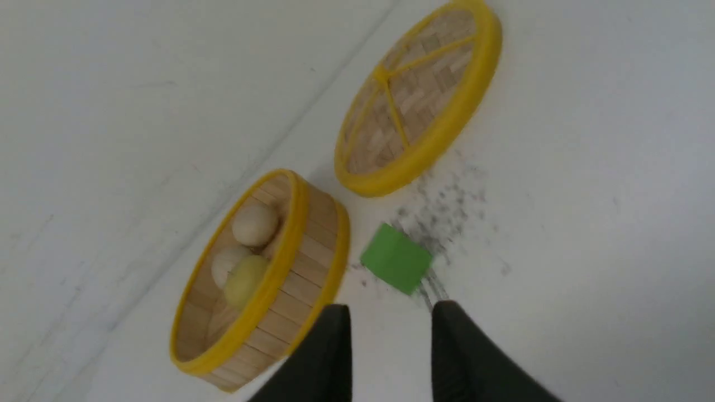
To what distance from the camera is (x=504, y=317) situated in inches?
11.88

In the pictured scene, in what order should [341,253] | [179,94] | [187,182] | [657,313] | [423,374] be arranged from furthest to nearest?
1. [187,182]
2. [179,94]
3. [341,253]
4. [423,374]
5. [657,313]

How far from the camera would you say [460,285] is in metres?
0.345

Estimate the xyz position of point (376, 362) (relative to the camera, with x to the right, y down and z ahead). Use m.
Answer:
(0.006, 0.111, 0.371)

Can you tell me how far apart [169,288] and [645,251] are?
0.830m

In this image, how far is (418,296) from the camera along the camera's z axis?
37.2 cm

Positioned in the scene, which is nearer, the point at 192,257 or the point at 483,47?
the point at 483,47

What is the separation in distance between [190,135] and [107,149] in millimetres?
129

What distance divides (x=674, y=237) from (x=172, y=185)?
2.607 ft

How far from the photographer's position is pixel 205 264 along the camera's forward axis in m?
0.616

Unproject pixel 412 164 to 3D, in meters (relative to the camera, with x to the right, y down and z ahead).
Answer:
(0.039, -0.040, 0.445)

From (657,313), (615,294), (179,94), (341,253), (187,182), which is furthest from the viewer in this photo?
(187,182)

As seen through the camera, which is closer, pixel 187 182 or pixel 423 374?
pixel 423 374

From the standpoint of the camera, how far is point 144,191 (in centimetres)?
86.9

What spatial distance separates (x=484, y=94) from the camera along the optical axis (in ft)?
1.428

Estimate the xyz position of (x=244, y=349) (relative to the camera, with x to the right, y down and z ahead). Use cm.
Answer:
(-10.7, 12.1, 44.1)

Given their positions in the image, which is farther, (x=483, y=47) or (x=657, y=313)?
(x=483, y=47)

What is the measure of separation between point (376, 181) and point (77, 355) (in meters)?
0.889

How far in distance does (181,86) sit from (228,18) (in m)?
0.129

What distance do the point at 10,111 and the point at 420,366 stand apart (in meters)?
0.733

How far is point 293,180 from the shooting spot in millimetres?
498

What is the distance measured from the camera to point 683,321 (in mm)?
224

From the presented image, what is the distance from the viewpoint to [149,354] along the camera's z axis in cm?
79.5
